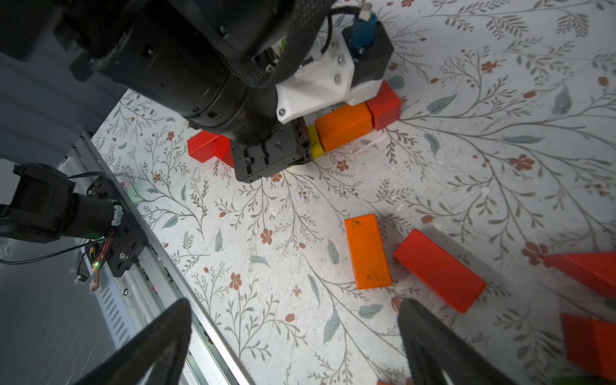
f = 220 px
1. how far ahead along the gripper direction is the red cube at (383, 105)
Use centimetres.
18.3 centimetres
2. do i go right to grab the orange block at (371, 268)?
yes
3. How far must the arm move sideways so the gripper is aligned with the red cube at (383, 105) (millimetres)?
90 millimetres to the right
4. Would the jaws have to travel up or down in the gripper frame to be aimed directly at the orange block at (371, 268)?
down
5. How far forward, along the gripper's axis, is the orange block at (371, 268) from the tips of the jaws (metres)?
0.079 metres
